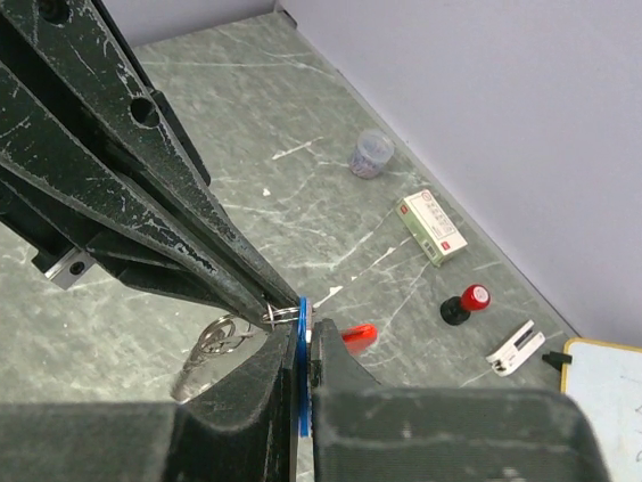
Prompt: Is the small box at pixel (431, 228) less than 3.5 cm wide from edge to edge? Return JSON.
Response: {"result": false}

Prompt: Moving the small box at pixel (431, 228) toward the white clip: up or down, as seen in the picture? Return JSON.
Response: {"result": "down"}

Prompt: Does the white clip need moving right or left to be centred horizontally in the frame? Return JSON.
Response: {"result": "left"}

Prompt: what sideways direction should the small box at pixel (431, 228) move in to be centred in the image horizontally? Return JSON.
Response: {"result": "left"}

